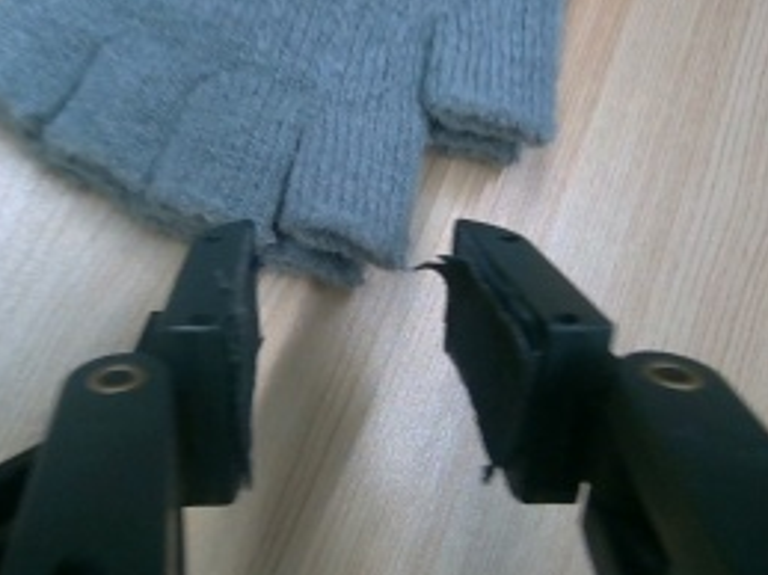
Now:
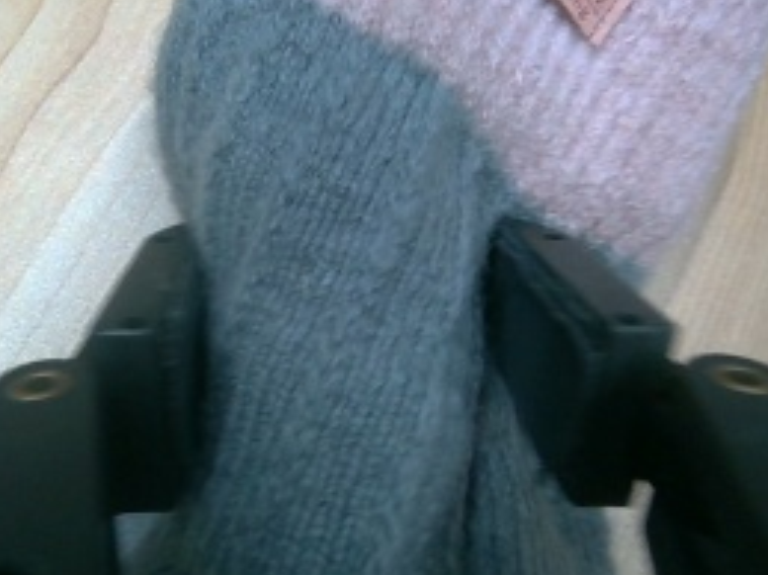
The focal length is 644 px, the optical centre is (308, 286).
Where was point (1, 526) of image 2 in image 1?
on the gripper
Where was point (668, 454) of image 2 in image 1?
on the gripper
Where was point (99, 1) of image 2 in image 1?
out of view
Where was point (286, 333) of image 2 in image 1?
out of view
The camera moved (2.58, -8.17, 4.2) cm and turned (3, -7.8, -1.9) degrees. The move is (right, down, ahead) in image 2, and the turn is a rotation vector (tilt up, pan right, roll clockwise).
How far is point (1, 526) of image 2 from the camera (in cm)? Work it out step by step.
Same point in image 1: it moves with the camera, so can't triangulate
Estimated depth ≈ 5.1 cm
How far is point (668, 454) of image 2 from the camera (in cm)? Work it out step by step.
Same point in image 1: it moves with the camera, so can't triangulate
Estimated depth ≈ 6.7 cm
